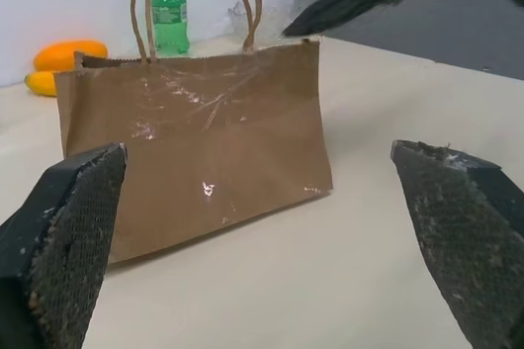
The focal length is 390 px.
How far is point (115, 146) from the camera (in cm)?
9.6
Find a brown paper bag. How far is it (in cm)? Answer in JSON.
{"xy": [220, 132], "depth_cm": 30.3}
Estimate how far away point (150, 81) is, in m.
0.28
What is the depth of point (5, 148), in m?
0.42
